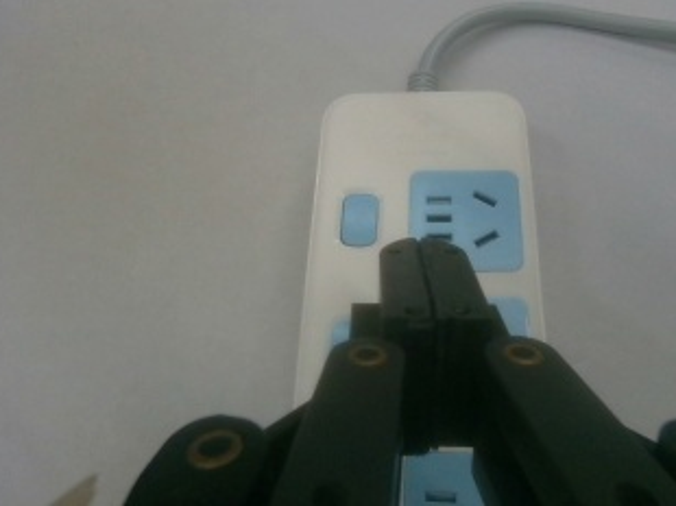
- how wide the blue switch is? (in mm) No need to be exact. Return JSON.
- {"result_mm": 12}
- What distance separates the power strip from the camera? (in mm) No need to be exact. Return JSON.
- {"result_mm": 154}
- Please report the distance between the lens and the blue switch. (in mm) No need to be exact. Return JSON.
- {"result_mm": 151}
